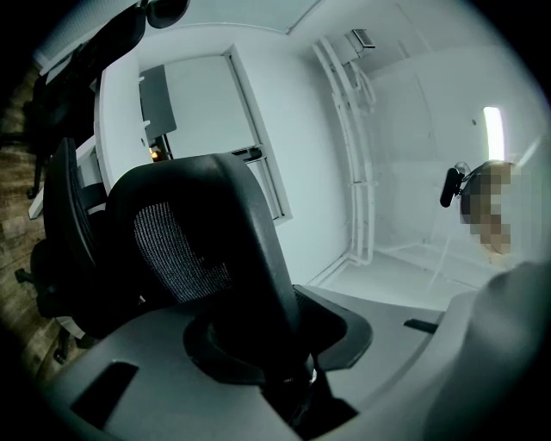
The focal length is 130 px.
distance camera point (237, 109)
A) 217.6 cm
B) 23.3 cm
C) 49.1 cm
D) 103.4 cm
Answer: D
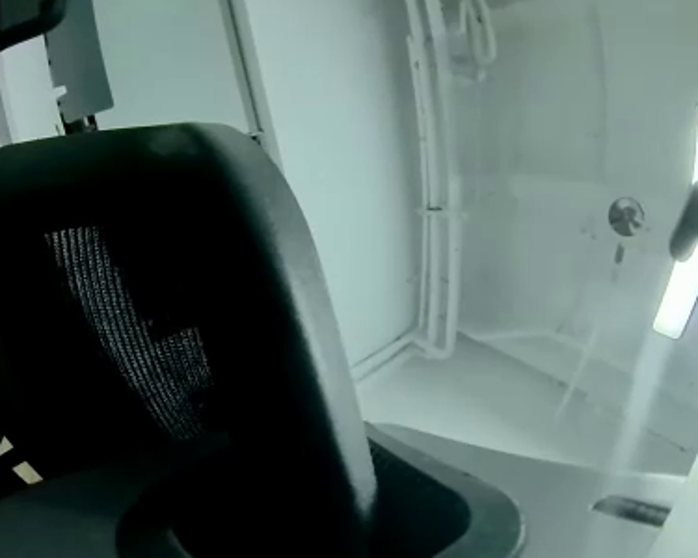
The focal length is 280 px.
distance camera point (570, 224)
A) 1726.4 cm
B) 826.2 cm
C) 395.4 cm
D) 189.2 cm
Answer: D
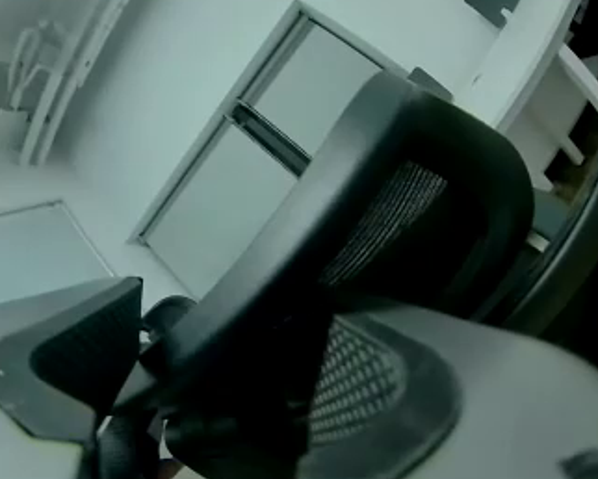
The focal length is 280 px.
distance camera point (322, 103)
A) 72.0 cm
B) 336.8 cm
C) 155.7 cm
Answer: C
